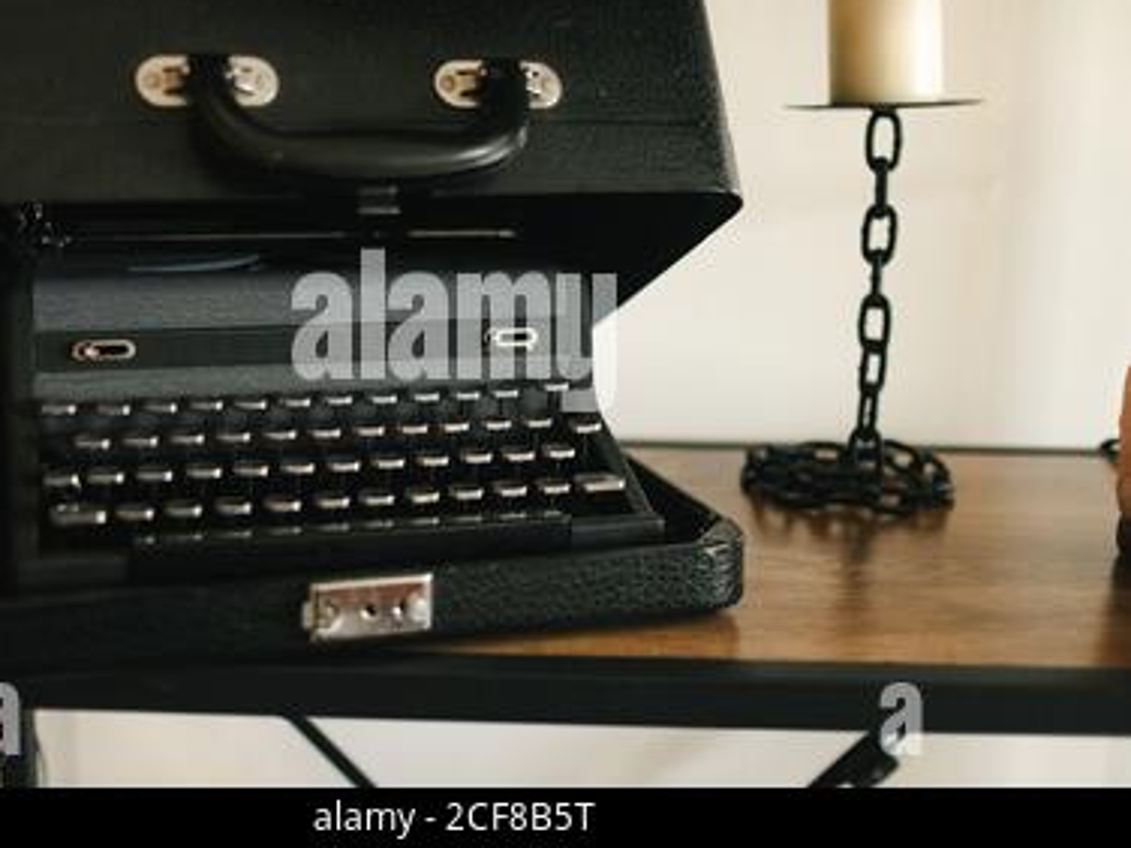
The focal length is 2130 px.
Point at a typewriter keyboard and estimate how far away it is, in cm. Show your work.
Location: (326, 473)
Endpoints: (37, 485), (621, 473)
Apparent size = √((621 − 37)² + (485 − 473)²) = 584 px
Physical size ≈ 24.2 cm
Depth = focal length × physical size / apparent size = 2130 × 24.2 / 584 = 88.3 cm
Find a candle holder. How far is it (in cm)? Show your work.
Location: (864, 446)
Endpoints: (846, 506), (894, 103)
Apparent size = √((894 − 846)² + (506 − 103)²) = 406 px
Physical size ≈ 20.9 cm
Depth = focal length × physical size / apparent size = 2130 × 20.9 / 406 = 109.6 cm
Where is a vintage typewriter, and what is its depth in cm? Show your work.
Location: (290, 446)
Endpoints: (13, 410), (615, 446)
Apparent size = √((615 − 13)² + (446 − 410)²) = 603 px
Physical size ≈ 25.6 cm
Depth = focal length × physical size / apparent size = 2130 × 25.6 / 603 = 90.4 cm
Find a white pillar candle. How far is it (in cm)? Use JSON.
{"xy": [882, 28], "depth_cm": 101.0}
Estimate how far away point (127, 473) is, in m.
0.87
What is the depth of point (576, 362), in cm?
96.4
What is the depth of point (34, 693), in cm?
81.9
